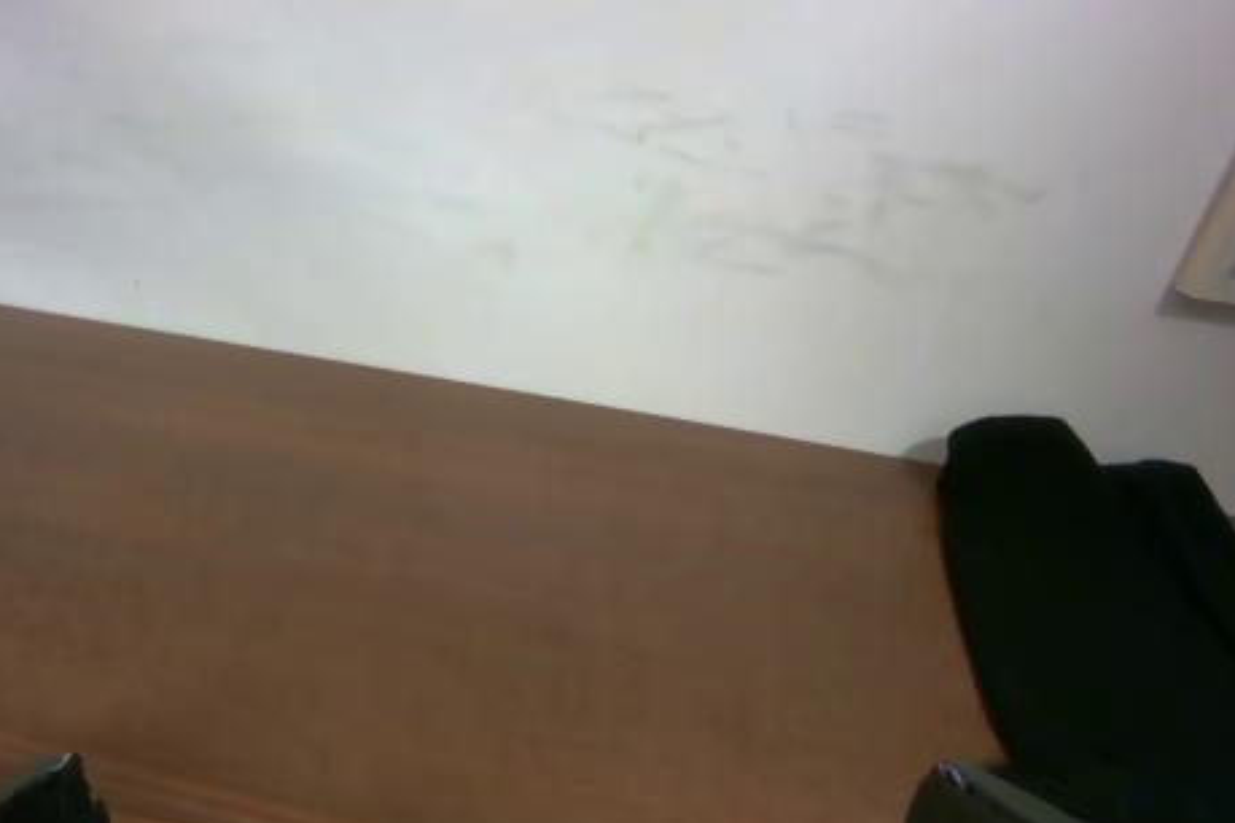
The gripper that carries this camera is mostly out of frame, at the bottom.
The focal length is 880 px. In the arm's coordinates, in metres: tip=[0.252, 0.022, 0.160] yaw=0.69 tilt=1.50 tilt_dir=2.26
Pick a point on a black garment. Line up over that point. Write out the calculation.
Black garment: at (1128, 646)
Where the gripper would land: below the image
Gap right in the image ≈ 0.321 m
Gap up in the image ≈ 0.266 m
Image right, in the arm's axes = (cos(yaw), sin(yaw)) = (cos(0.69), sin(0.69)) = (0.771, 0.637)
Image up, in the arm's axes = (-sin(yaw), cos(yaw)) = (-0.637, 0.771)
Move = gap right × image right + gap up × image up = 0.321 × (0.771, 0.637) + 0.266 × (-0.637, 0.771) = (0.078, 0.410) m
Target = tip + move = (0.252, 0.022) + (0.078, 0.410) = (0.330, 0.432) m
Length of the move = √(0.078² + 0.410²) = 0.417 m
Lined up to begin with (within 0.02 m)? 0.417 ≥ 0.02, so no
